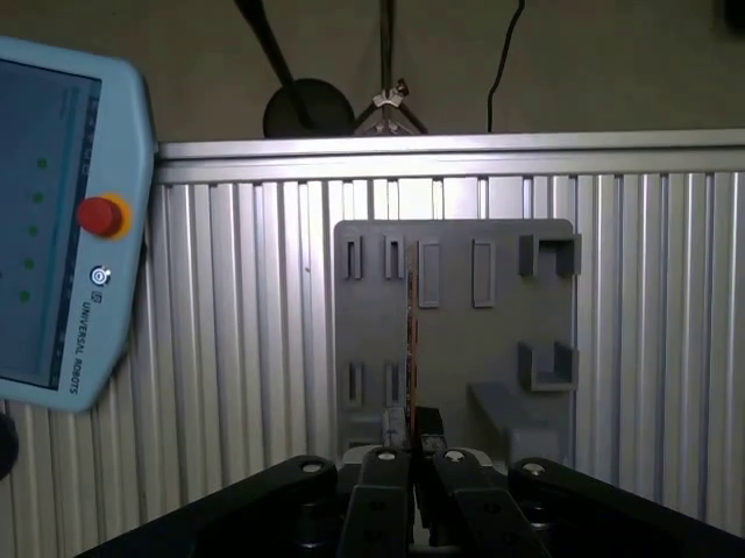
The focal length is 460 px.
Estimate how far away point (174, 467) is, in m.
0.421
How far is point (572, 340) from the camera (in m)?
0.407
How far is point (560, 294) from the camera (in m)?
0.400
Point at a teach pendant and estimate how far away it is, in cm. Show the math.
Position in the image: (58, 233)
Opposite edges: (77, 51), (77, 410)
Apparent size = 410 - 51 = 359 px
Real size ≈ 29.2 cm
Depth = focal length × real size / apparent size = 460 × 29.2 / 359 = 37.4 cm
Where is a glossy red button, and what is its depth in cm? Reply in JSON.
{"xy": [100, 214], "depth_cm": 34.8}
